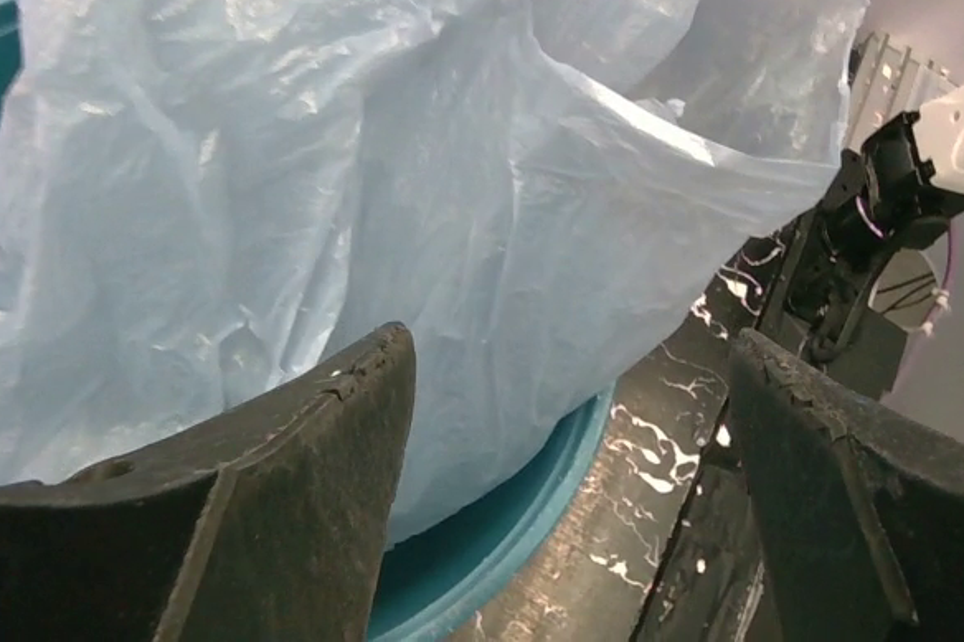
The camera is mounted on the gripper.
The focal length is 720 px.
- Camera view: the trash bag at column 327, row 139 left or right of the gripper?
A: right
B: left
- B
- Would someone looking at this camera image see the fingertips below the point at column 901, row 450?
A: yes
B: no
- B
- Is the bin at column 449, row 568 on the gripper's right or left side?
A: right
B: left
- B
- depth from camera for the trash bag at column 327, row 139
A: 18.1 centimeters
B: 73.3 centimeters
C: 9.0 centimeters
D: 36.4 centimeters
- A
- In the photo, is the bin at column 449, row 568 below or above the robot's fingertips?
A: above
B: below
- B
